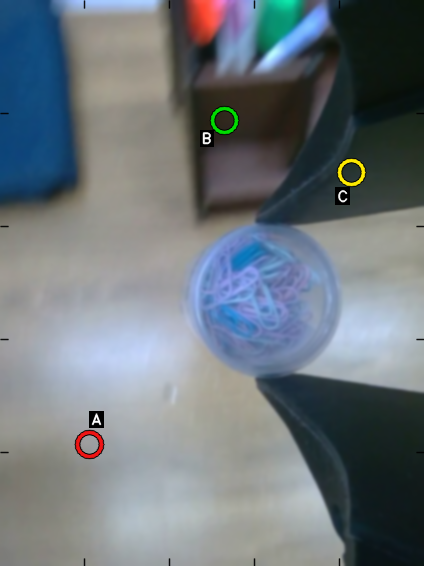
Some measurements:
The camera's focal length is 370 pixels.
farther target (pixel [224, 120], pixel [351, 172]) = pixel [224, 120]
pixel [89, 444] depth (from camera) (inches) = 12
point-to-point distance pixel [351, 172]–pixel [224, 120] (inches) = 9
